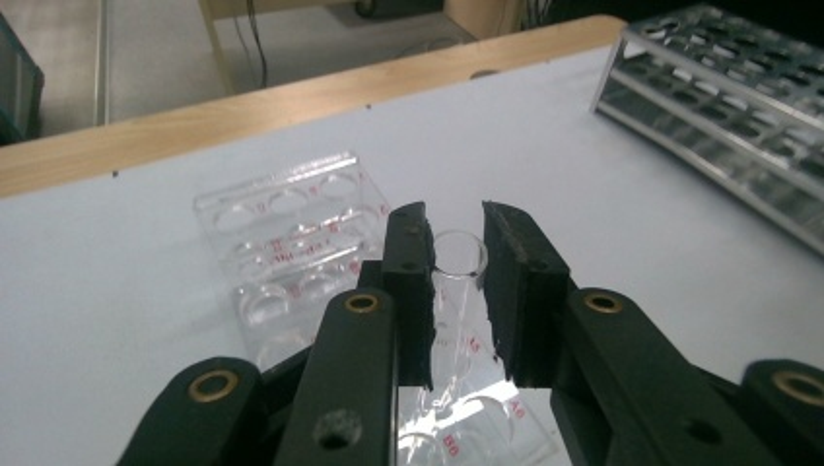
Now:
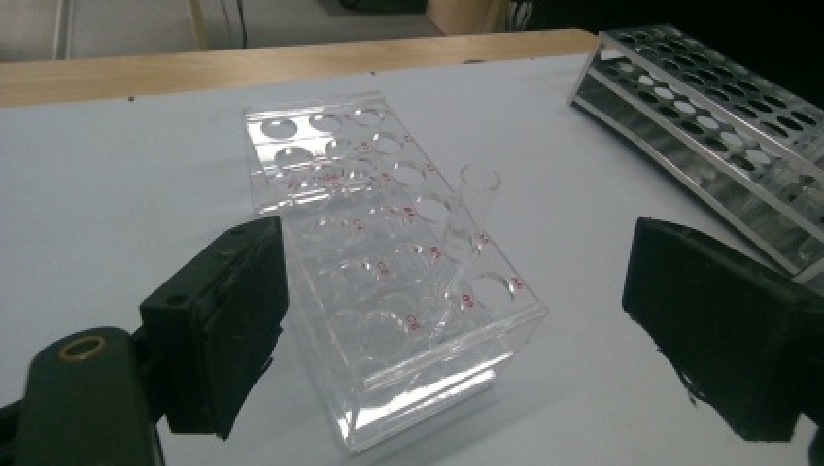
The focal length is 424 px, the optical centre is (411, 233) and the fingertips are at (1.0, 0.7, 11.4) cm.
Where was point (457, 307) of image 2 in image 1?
[443, 455]
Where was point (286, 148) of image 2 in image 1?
[245, 238]
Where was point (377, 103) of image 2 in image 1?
[351, 168]
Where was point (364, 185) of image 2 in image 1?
[333, 268]
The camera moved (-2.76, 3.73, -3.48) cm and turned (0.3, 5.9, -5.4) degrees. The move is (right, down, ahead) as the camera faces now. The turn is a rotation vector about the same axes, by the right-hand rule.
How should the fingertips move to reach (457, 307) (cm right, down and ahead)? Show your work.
Match in image 1: (443, 455)
Lens distortion: small
With the camera's turn undone = (443, 455) rotated by (-0.3, -5.9, 5.4) degrees = (378, 458)
Disparity in y = 458 - 307 = 151 px
Pixels from centre = 458 - 233 = 225 px
Depth = (focal length · move down - pixels from centre · move ahead) / disparity = (424 · 3.73 - 225 · (-3.48)) / 151 = (1581.52 - (-783)) / 151 = 2364.52 / 151 = 15.7 cm
Right of the camera = (x - centre x) · depth / focal length = (457 - 411) · 15.7 / 424 = 1.7 cm
Down from the camera = (y - centre y) · depth / focal length = (307 - 233) · 15.7 / 424 = 2.7 cm
From the fingertips = (right, down, depth) - fingertips = (1.7, 2.7, 15.7) - (1.0, 0.7, 11.4) = (0.7, 2.0, 4.3) cm
Between the fingers? no
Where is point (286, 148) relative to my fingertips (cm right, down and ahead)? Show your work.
Match in image 1: (245, 238)
Lens distortion: small
With the camera's turn undone = (245, 238) rotated by (-0.3, -5.9, 5.4) degrees = (193, 222)
Disparity in x = 193 - 286 = -93 px
Pixels from centre = 193 - 411 = -218 px
Depth = (focal length · move right - pixels from centre · move ahead) / disparity = (424 · (-2.76) - (-218) · (-3.48)) / (-93) = (-1170.24 - 758.64) / (-93) = -1928.88 / (-93) = 20.7 cm
Right of the camera = (x - centre x) · depth / focal length = (286 - 411) · 20.7 / 424 = -6.1 cm
Down from the camera = (y - centre y) · depth / focal length = (148 - 233) · 20.7 / 424 = -4.1 cm
From the fingertips = (right, down, depth) - fingertips = (-6.1, -4.1, 20.7) - (1.0, 0.7, 11.4) = (-7.1, -4.8, 9.3) cm
Between the fingers? no
